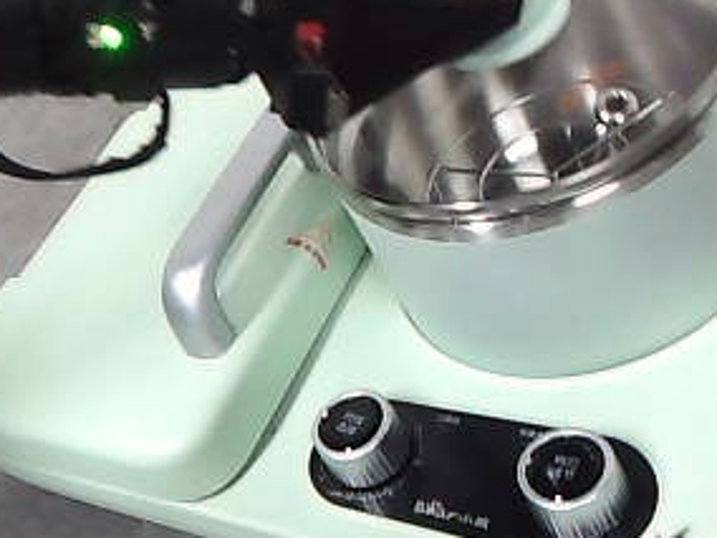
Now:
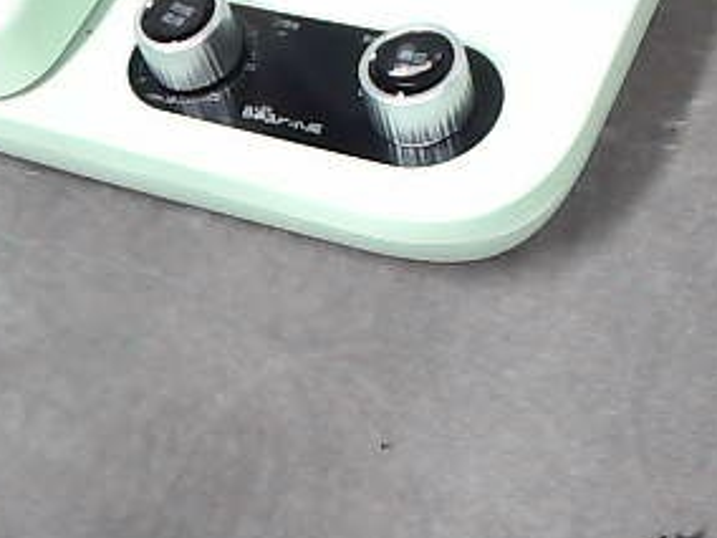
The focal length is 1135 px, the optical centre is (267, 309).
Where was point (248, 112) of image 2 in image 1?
[420, 507]
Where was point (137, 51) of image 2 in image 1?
[315, 453]
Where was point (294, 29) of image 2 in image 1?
[455, 424]
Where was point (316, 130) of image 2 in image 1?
[483, 524]
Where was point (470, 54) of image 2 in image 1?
[621, 450]
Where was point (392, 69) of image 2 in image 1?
[548, 472]
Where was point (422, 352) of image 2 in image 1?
out of view
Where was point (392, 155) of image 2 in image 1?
out of view
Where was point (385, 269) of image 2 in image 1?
out of view
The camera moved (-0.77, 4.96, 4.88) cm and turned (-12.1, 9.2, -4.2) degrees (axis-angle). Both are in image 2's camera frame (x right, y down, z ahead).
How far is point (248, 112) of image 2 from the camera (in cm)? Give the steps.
Same point in image 1: (420, 507)
Lens distortion: small
With the camera's turn undone = (420, 507) rotated by (12.1, -9.2, 4.2) degrees = (230, 268)
Parallax in y = 268 - 112 = 156 px
Pixels from centre = 268 - 309 = -41 px
Depth = (focal length * move down - pixels from centre * move ahead) / parallax = (1135 * 4.96 - (-41) * 4.88) / 156 = (5629.6 - (-200.08)) / 156 = 5829.68 / 156 = 37.4 cm
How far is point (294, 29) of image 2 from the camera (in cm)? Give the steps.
Same point in image 1: (455, 424)
Lens distortion: small
With the camera's turn undone = (455, 424) rotated by (12.1, -9.2, 4.2) degrees = (271, 190)
Parallax in y = 190 - 29 = 161 px
Pixels from centre = 190 - 309 = -119 px
Depth = (focal length * move down - pixels from centre * move ahead) / parallax = (1135 * 4.96 - (-119) * 4.88) / 161 = (5629.6 - (-580.72)) / 161 = 6210.32 / 161 = 38.6 cm
